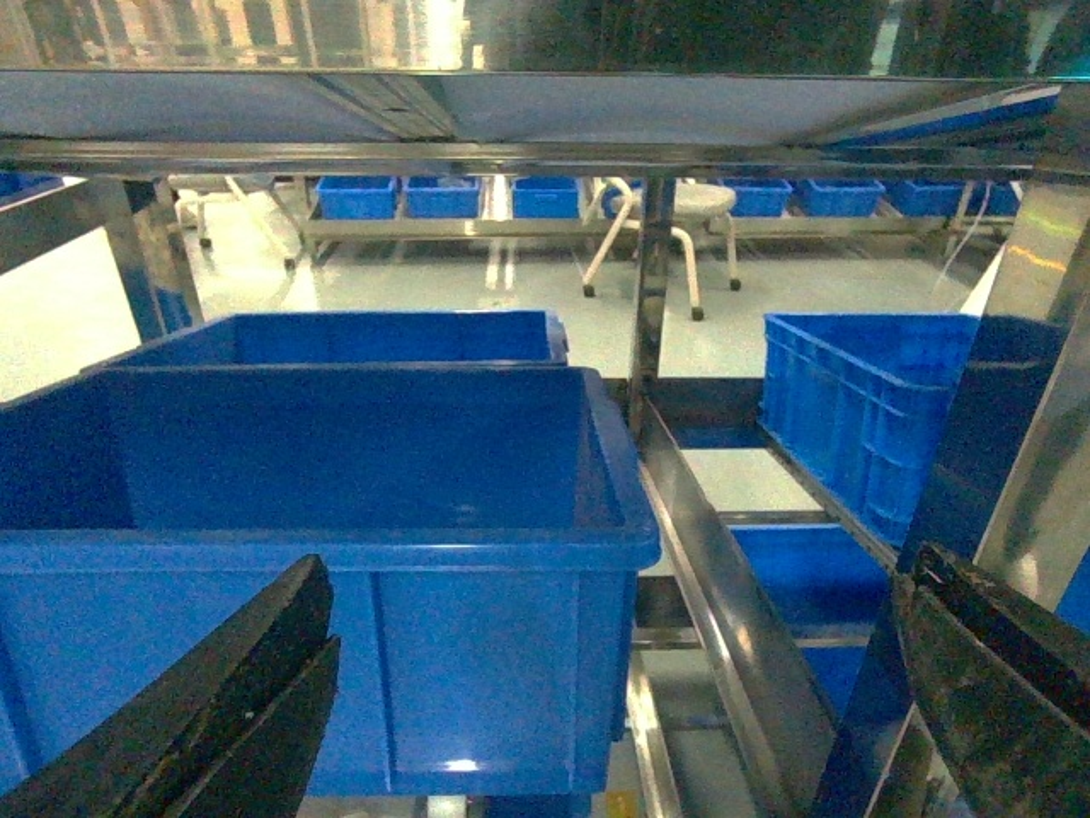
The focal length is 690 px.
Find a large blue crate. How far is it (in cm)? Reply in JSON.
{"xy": [504, 336], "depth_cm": 98.0}
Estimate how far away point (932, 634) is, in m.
0.09
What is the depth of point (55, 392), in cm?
57.3
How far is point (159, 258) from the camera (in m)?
0.88
